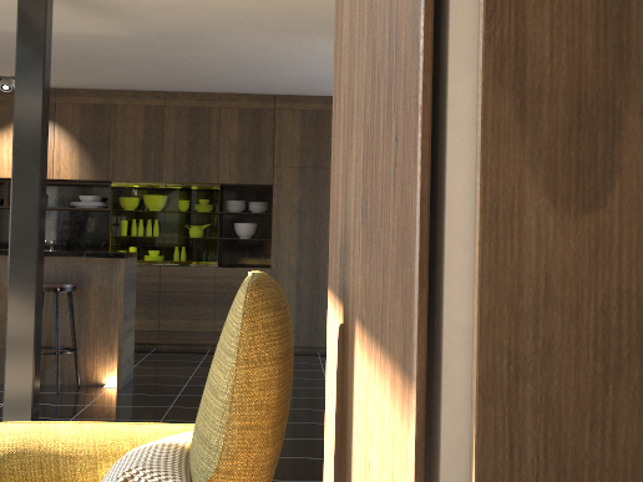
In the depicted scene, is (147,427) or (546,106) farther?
(147,427)

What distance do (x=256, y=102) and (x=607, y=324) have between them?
34.6 ft

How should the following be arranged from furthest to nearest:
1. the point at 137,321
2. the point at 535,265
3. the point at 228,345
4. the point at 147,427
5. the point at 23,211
the point at 137,321
the point at 23,211
the point at 147,427
the point at 228,345
the point at 535,265

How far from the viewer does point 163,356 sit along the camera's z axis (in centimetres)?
1081

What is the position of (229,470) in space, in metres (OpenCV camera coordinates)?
(-0.19, 0.47, 2.28)

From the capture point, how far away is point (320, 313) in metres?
11.6

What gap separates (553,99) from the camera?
1177 mm

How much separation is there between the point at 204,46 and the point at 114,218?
12.0 feet

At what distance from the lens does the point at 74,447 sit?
288 centimetres

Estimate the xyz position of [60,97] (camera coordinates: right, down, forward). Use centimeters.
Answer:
(-273, -150, 1150)

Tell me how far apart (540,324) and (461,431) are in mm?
143

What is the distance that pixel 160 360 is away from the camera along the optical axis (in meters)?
10.5

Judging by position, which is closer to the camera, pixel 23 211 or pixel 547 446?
pixel 547 446

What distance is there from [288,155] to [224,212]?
0.99 m

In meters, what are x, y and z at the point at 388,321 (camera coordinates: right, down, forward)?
(0.09, 0.11, 1.49)

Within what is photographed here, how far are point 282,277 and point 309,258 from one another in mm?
347

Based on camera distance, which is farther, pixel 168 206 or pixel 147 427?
pixel 168 206

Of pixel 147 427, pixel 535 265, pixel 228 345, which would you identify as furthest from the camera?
pixel 147 427

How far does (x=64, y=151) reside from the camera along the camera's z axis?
1151cm

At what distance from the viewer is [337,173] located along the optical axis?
10.2ft

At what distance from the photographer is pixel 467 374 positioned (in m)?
1.20

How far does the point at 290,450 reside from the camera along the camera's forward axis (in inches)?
245

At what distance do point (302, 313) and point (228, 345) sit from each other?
9.25 metres
